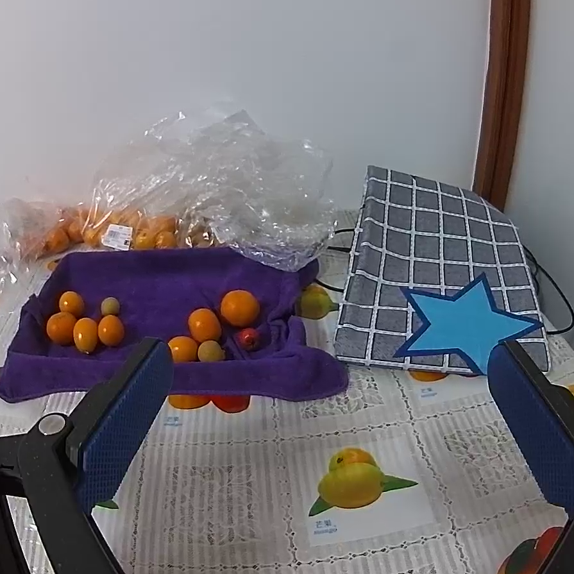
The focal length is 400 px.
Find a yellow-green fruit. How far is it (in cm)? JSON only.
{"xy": [356, 485], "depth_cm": 27.6}
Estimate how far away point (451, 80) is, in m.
0.652
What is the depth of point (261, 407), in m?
0.347
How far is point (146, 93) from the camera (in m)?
0.575
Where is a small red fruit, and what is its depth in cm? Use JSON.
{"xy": [246, 337], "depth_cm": 39.9}
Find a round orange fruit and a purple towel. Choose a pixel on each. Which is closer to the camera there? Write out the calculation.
Round orange fruit: at (239, 305), depth ≈ 42.3 cm
Purple towel: at (157, 285), depth ≈ 49.1 cm
Comparison: 42.3 < 49.1
Answer: round orange fruit
